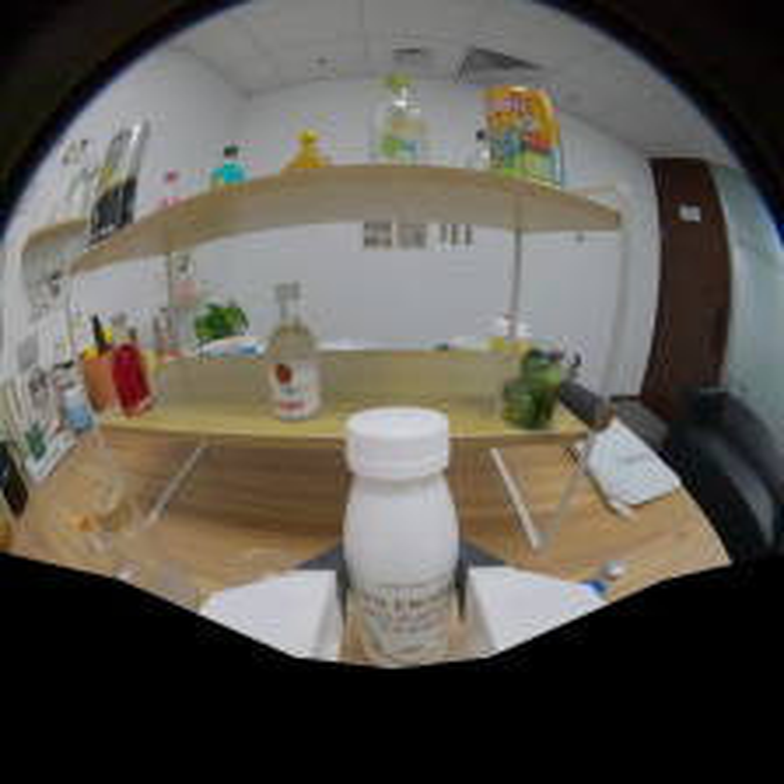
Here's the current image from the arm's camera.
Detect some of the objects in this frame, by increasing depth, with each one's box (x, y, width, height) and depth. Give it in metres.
1. clear glass liquor bottle: [266, 284, 56, 140]; 0.194 m
2. clear bottle with green cap: [210, 147, 35, 42]; 0.222 m
3. glass bottle with cork: [284, 130, 48, 42]; 0.225 m
4. wooden two-tier shelf: [70, 164, 550, 284]; 0.249 m
5. white notebook: [588, 420, 94, 88]; 0.363 m
6. green potted plant: [192, 298, 56, 48]; 1.268 m

